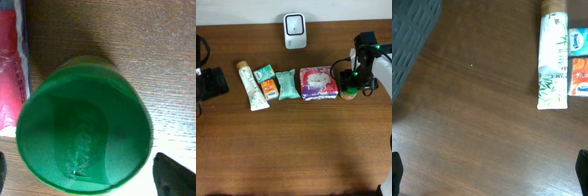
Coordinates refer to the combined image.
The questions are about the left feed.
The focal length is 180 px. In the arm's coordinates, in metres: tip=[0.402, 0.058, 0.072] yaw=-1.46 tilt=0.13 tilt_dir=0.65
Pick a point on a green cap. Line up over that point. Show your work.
Green cap: at (84, 138)
Spot straight below the gripper: (76, 162)
Offset right in the image ≈ 0.004 m
Offset up in the image ≈ 0.021 m
Image right, in the arm's axes = (cos(yaw), sin(yaw)) = (cos(-1.46), sin(-1.46)) = (0.111, -0.994)
Image up, in the arm's axes = (-sin(yaw), cos(yaw)) = (0.994, 0.111)
Move = offset right × image right + offset up × image up = 0.004 × (0.111, -0.994) + 0.021 × (0.994, 0.111) = (0.021, -0.002) m
Target = tip + move = (0.402, 0.058) + (0.021, -0.002) = (0.423, 0.056) m
Distance to move = √(0.021² + (-0.002)²) = 0.021 m
Lined up before moving (within 0.02 m)? 0.021 ≥ 0.02, so no
